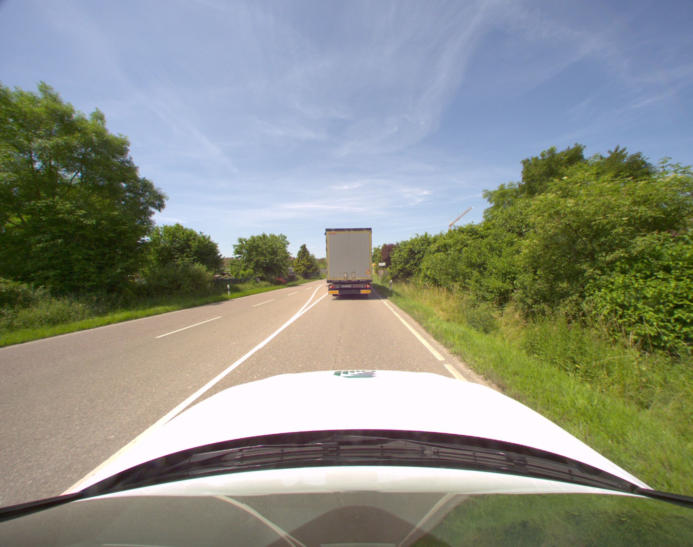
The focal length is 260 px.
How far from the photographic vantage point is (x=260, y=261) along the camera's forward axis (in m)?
31.3

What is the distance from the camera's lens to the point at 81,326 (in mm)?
8424

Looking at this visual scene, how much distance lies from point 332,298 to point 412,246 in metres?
7.98

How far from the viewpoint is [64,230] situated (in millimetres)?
10995

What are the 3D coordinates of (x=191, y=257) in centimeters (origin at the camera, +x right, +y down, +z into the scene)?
(-1172, -102, 1895)

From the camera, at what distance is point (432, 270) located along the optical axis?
12326 mm

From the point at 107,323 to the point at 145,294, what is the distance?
249 inches

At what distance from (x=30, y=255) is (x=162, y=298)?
5287 mm

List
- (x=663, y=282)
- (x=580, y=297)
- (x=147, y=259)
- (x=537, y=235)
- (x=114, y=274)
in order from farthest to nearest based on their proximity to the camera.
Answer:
1. (x=147, y=259)
2. (x=114, y=274)
3. (x=537, y=235)
4. (x=580, y=297)
5. (x=663, y=282)

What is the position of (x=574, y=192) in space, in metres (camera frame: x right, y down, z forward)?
(5.81, -2.05, 6.76)

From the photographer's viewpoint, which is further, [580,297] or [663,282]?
[580,297]

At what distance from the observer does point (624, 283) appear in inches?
200

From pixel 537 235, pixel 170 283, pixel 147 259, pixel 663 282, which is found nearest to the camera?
pixel 663 282

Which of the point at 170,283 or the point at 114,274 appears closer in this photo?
the point at 114,274

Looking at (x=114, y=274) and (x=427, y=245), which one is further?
(x=427, y=245)

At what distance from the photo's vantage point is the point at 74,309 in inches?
395

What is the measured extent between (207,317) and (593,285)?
1127 cm

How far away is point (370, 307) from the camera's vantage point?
11264mm

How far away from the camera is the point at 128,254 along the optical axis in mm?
12899

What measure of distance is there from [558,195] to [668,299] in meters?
3.67

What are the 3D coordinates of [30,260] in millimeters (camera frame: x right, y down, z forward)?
(-14164, -493, 11427)

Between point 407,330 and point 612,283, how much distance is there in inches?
165

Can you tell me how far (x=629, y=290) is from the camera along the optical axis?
15.9 ft
